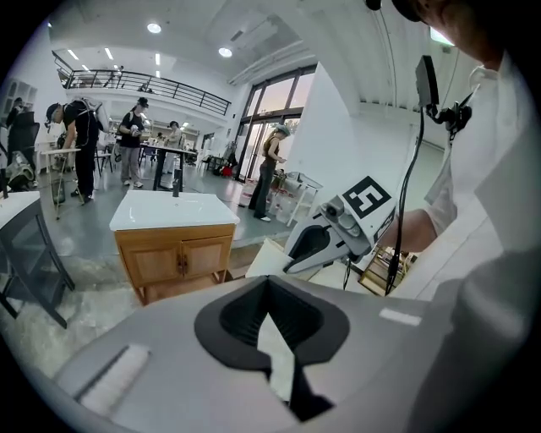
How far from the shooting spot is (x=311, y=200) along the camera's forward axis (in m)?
2.26

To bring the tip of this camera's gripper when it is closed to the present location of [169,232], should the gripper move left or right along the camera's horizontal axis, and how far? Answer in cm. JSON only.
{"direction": "left", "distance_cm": 43.5}

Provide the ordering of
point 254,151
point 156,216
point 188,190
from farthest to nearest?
point 254,151
point 188,190
point 156,216

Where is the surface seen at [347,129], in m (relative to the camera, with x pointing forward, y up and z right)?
(1.893, 1.572, 1.425)

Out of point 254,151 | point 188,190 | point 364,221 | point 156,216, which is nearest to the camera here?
point 364,221

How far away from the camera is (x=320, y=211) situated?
21.0 centimetres

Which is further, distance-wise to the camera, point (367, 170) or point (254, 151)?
point (254, 151)

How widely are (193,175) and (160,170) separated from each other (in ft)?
6.56

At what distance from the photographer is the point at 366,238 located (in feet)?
0.51

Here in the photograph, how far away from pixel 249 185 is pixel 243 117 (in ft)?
12.64

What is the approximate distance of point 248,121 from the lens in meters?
4.16

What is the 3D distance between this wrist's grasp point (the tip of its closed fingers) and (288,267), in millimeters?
84

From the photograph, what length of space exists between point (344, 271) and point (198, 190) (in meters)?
3.15

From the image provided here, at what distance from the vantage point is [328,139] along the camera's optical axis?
215.0cm

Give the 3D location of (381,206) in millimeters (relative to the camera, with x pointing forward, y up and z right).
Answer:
(134, 10, 145)

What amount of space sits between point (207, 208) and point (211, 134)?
253.88 inches

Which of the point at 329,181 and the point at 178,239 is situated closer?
the point at 178,239

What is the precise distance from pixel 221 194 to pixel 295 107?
299.9 cm

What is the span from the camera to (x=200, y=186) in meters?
2.68

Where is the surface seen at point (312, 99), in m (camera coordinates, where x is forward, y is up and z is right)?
(2.230, 2.621, 0.962)

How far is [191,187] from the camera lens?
2.45m

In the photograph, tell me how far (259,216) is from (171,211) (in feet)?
5.08

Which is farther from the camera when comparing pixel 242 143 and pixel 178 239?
pixel 242 143

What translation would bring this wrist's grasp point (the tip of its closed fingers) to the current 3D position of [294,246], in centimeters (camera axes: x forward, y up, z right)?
(9.2, 0.1, 3.2)

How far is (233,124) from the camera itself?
173.24 inches

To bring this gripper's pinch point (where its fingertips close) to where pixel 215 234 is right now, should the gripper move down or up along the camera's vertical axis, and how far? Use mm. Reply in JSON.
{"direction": "down", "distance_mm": 51}

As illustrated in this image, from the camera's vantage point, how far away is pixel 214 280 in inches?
37.94
